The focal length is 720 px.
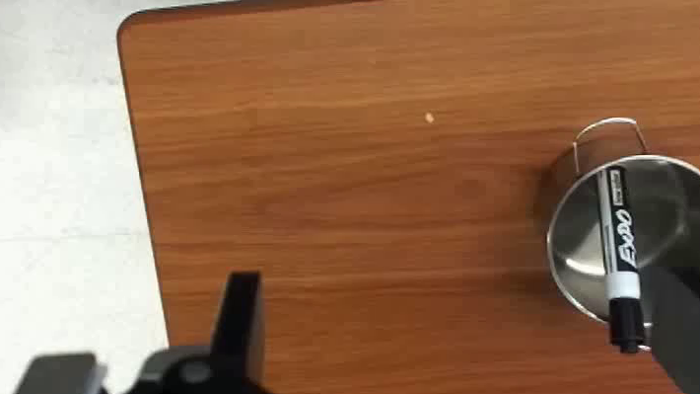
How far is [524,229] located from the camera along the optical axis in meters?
0.46

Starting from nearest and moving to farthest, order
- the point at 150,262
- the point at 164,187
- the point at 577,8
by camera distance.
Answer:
the point at 577,8 < the point at 164,187 < the point at 150,262

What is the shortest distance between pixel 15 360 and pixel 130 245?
0.38 meters

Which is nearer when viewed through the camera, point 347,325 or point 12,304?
point 347,325

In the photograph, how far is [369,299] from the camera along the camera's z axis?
1.574 ft

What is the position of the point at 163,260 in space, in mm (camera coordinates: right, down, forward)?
(-127, 43, 486)

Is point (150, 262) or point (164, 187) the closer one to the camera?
point (164, 187)

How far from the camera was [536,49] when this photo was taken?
432mm

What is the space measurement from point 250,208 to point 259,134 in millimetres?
49

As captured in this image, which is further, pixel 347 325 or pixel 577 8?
pixel 347 325

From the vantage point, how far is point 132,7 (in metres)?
1.26

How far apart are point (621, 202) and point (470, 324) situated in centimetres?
12.3

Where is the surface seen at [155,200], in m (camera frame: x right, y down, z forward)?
(-0.129, 0.003, 0.476)

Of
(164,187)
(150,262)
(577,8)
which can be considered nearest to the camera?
(577,8)

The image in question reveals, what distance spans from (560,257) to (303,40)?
0.21 m

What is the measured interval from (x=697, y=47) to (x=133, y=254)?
1167mm

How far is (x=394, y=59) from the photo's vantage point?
44.0 cm

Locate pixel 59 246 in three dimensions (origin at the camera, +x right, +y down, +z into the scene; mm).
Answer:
(-567, 96, 1399)

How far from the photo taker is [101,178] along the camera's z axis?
135.3 cm

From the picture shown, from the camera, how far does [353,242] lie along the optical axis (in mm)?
470

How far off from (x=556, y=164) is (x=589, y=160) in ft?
0.10

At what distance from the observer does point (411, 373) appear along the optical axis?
1.616 feet

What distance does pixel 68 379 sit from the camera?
107mm
